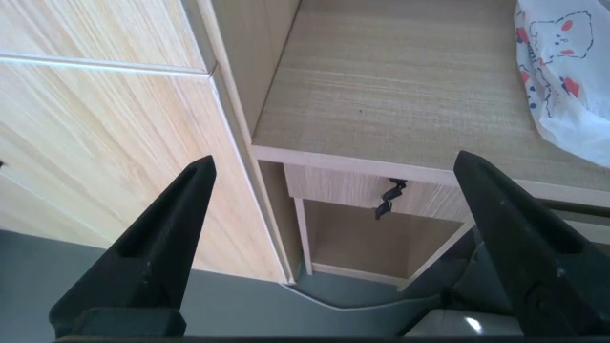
Measured from the camera, the farther of the shopping bag at pixel [562, 86] and the surface at [69, 243] is the surface at [69, 243].
From the lens, the small black latch at pixel [389, 199] is about 14.5 inches away.
The camera is separated from the surface at [587, 302] by 2.7 inches.
